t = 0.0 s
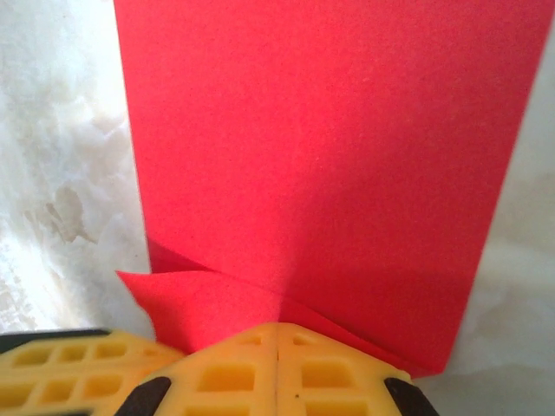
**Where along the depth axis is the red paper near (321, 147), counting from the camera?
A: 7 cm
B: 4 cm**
A

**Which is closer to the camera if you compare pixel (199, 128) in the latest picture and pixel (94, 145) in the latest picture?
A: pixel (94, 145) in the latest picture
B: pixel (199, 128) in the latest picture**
B

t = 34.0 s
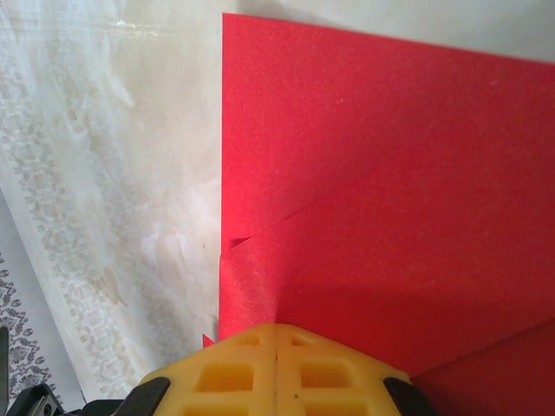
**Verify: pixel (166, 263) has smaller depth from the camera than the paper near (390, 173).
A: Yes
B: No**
B

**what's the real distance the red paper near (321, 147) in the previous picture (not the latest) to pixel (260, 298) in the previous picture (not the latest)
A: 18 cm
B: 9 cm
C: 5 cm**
C

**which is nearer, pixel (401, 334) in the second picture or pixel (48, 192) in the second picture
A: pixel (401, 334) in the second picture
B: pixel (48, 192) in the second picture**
A

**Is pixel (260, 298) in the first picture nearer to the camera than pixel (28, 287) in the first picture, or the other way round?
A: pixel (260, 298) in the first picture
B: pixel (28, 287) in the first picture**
A

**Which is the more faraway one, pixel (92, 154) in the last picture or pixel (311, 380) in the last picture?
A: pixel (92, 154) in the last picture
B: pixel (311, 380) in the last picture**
A

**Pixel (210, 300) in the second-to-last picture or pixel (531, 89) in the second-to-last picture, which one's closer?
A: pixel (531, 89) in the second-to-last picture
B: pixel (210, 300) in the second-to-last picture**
A

